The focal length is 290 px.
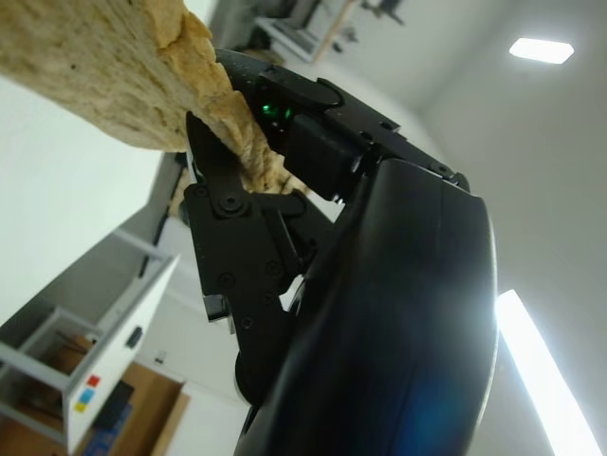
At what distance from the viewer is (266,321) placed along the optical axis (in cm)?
7.1

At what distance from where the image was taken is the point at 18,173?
0.837 ft

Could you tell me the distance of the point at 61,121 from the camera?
0.267 meters

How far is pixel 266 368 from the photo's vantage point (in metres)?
0.066

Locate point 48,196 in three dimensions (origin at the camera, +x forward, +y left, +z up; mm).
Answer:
(316, 276, 32)

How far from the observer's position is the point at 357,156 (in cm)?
9.7

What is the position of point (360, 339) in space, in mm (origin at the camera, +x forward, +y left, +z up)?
(54, -12, -22)

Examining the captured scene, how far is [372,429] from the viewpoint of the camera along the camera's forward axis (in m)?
0.049

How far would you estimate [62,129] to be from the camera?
275 mm

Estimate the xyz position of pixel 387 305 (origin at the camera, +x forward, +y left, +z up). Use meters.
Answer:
(0.057, -0.018, -0.016)

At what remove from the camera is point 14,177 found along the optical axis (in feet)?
0.829

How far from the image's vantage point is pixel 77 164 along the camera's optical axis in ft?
1.090
